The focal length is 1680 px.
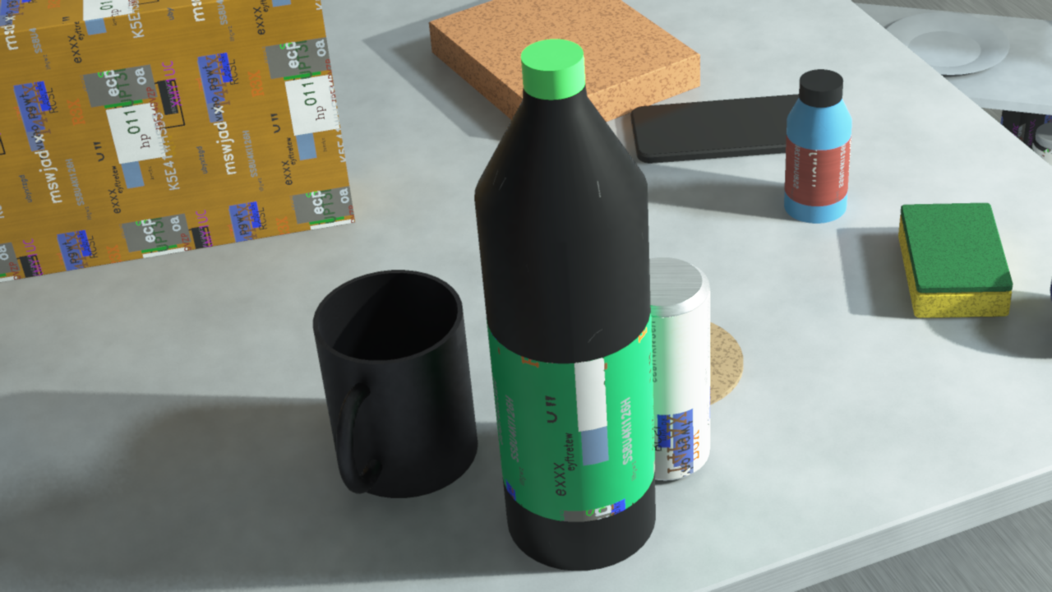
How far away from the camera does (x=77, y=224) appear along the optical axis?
1.200 m

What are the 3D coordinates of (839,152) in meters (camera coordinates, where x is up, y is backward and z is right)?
(0.100, -1.175, 0.219)

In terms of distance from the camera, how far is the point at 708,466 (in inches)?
40.15

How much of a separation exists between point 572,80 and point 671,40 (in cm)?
58.7

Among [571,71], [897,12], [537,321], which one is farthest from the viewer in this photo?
[897,12]

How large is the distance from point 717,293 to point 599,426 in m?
0.283

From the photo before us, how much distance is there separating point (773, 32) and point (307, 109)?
44.9cm

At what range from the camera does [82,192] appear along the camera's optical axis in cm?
118.5

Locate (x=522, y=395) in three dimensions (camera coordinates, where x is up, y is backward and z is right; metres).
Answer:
(-0.053, -0.889, -0.002)

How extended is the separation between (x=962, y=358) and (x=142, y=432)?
1.734 feet

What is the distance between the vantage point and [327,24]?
1.491 metres

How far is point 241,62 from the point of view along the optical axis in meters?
1.149

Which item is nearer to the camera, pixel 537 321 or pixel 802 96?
pixel 537 321

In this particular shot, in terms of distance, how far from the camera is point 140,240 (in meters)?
1.218

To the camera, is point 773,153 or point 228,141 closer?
point 228,141

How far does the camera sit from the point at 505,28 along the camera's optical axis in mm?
1402

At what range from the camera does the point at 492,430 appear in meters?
1.058
